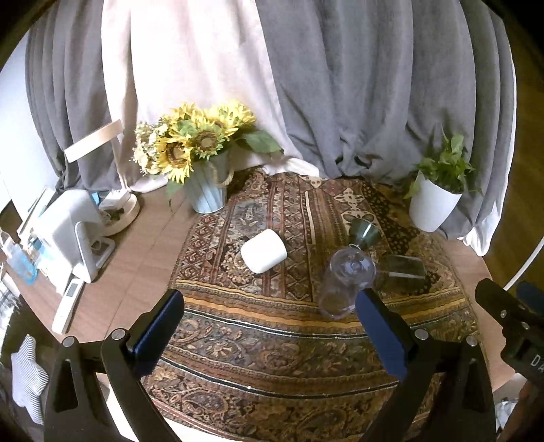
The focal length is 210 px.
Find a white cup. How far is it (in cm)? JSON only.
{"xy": [265, 251], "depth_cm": 36.6}
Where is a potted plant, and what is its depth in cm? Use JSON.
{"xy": [189, 143], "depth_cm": 32.9}
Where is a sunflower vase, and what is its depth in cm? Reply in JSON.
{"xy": [208, 197], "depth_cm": 49.4}
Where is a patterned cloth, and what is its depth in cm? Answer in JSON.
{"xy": [254, 364], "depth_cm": 26.8}
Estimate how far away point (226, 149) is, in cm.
44.0
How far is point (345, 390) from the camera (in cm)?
22.7
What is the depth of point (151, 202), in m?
0.584
